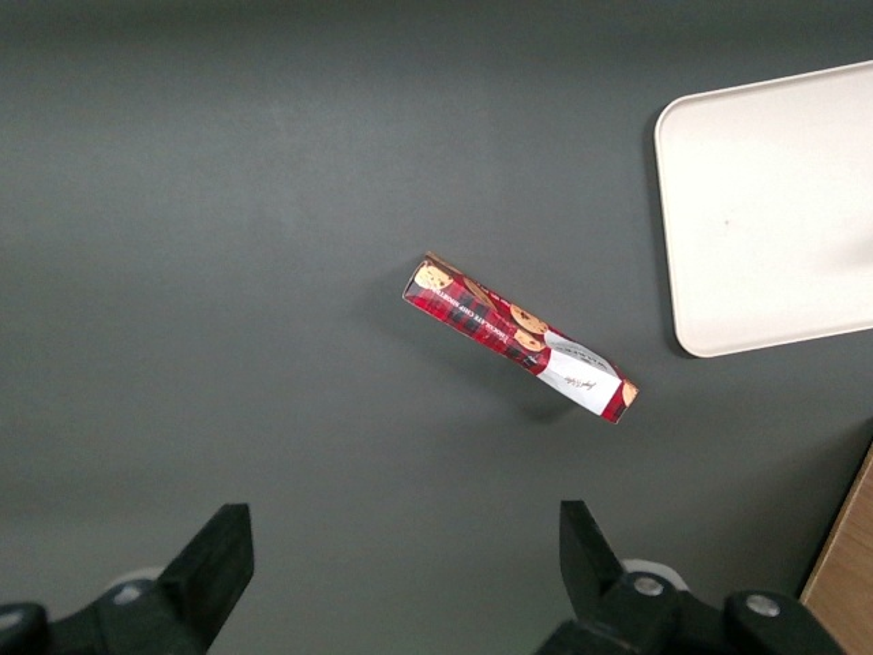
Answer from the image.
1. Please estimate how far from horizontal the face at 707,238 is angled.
About 0°
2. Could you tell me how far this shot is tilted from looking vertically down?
About 9°
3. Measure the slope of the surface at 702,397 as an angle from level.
About 0°
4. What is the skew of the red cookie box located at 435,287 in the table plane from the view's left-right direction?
About 31°
